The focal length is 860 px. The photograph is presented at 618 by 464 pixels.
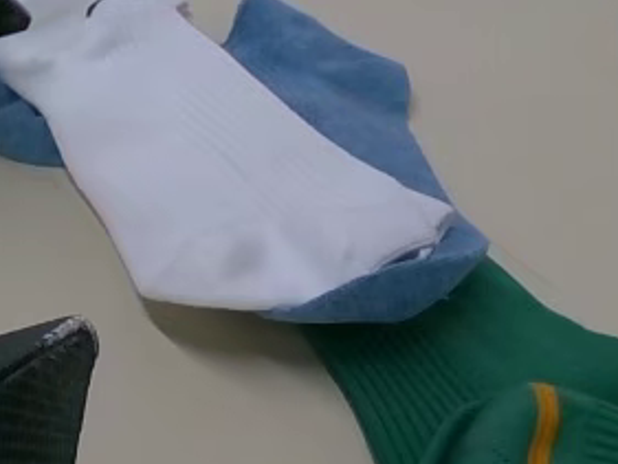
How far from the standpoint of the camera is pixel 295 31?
0.366m

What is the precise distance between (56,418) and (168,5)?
28.1cm

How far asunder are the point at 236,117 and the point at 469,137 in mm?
101

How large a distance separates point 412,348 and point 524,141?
0.498ft

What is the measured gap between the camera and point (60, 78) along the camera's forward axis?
0.975 feet

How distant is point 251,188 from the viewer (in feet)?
0.889

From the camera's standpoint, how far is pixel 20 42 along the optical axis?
0.309m

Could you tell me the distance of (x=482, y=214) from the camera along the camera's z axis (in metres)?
0.299

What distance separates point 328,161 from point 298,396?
0.290 feet

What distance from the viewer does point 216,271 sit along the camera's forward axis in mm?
240

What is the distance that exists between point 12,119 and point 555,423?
0.198 metres

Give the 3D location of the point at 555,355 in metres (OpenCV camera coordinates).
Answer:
(0.068, 0.034, 0.236)

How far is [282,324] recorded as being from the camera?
0.242 m

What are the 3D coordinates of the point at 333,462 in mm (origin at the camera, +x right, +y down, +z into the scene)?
(6, 58, 213)

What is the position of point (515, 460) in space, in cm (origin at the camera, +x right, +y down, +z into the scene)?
(4.7, 5.2, 19.2)

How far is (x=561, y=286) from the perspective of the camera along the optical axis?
27.8 centimetres

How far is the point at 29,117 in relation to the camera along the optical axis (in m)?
0.292

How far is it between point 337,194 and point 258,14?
0.139 meters
